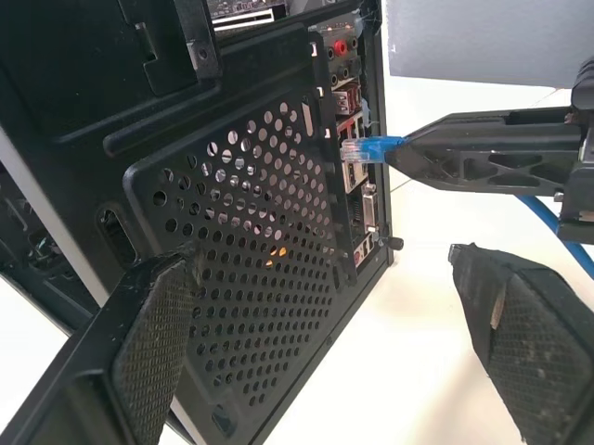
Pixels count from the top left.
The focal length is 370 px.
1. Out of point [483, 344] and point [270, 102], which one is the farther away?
point [270, 102]
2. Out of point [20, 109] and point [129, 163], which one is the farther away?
point [129, 163]
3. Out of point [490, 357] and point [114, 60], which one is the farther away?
point [114, 60]
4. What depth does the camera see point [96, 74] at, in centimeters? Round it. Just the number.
10
